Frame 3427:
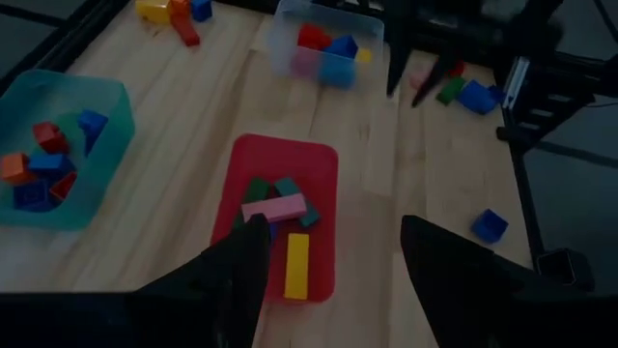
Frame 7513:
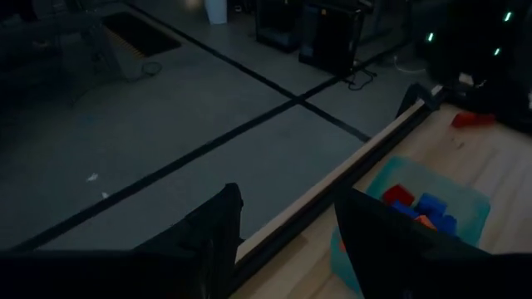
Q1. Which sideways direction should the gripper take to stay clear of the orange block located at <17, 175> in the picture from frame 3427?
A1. Right

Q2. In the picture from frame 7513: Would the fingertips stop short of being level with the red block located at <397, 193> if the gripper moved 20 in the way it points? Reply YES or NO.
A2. NO

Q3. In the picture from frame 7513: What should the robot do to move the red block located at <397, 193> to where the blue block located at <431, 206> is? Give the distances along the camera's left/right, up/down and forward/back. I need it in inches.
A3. Right 1.3 in, down 0.5 in and back 1.1 in

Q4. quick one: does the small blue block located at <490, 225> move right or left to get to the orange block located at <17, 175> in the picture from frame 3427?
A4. Left

